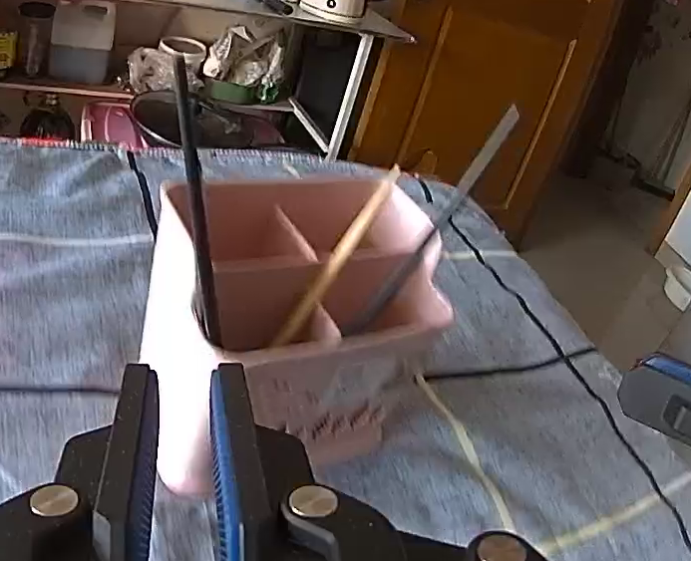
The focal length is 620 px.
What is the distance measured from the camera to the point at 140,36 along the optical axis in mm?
1500

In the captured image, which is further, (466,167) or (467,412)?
(466,167)

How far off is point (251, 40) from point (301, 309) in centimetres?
125.9

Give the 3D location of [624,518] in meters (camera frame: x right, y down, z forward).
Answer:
(0.216, 0.175, 0.399)

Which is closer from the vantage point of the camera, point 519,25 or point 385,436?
point 385,436

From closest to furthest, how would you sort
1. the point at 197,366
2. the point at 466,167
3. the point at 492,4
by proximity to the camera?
1. the point at 197,366
2. the point at 492,4
3. the point at 466,167

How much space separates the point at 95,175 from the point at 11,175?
7.8cm

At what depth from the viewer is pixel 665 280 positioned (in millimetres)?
2566

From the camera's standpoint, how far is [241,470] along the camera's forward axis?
89mm

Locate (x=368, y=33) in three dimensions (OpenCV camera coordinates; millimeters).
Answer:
(69, -541, 1289)

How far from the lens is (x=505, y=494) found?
0.39 metres

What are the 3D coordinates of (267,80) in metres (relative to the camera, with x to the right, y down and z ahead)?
(-0.200, -0.544, 1.602)

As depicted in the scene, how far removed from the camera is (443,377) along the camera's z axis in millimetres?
464

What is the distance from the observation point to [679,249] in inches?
107.72

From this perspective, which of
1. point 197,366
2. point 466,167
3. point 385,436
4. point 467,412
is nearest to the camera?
point 197,366

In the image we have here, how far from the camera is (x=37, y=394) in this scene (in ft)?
1.05

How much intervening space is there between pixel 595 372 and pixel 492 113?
1.38 m

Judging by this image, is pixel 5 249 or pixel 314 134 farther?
pixel 314 134

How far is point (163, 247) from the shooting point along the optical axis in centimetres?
29.1

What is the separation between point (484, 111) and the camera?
1742 millimetres

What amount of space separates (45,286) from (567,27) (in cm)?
174.0

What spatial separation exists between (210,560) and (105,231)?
0.924 ft

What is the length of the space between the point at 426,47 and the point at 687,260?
1.97 m
